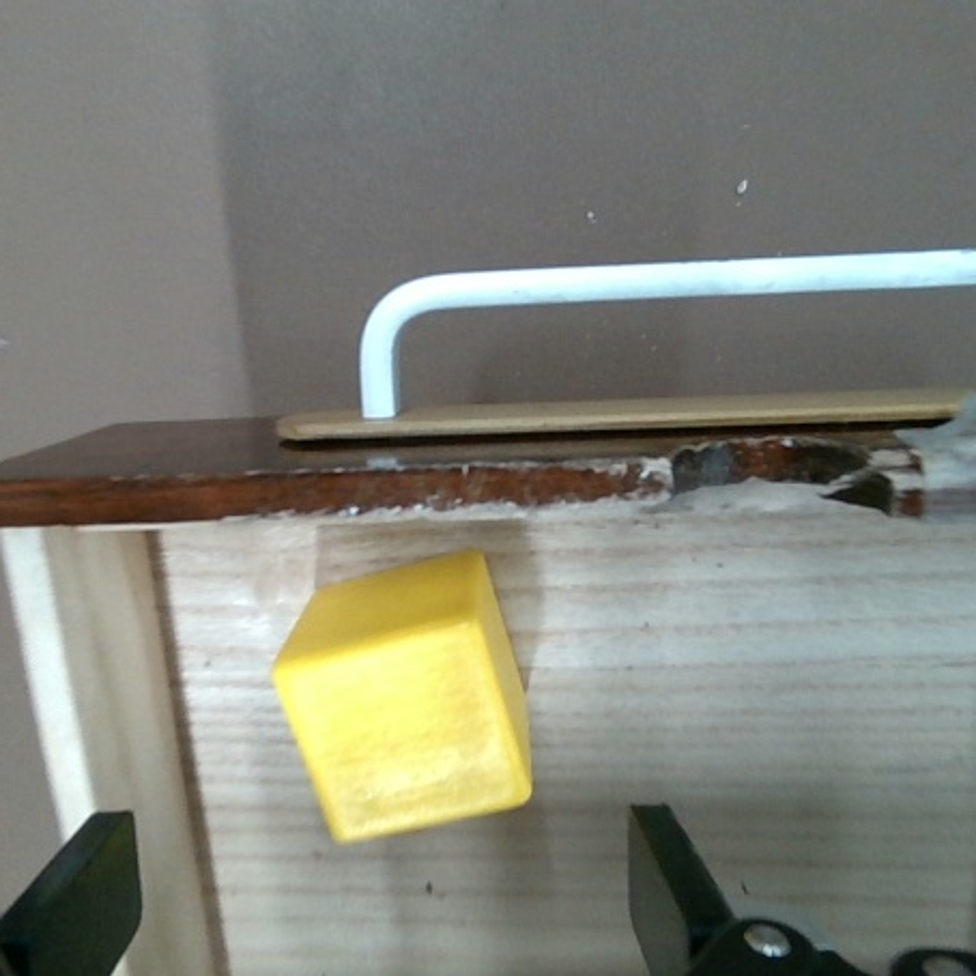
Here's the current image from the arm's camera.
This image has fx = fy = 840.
From the fingertips, the distance to the white U-shaped handle at column 734, row 278 comes to 131 mm.
